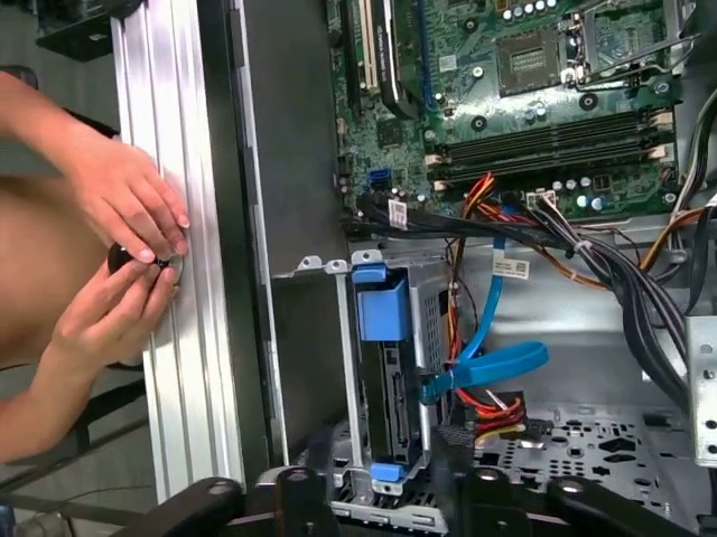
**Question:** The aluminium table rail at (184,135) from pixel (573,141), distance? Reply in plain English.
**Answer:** I'd say 38.9 centimeters.

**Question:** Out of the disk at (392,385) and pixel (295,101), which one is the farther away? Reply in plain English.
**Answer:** It would be pixel (295,101).

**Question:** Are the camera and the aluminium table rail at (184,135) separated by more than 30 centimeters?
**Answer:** yes

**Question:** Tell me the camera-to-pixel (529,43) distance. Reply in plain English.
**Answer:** 31.9 centimeters or so.

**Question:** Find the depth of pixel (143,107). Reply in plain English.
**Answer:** It's roughly 50.7 centimeters from the lens.

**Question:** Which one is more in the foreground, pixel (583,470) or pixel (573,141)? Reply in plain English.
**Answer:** Should be pixel (583,470).

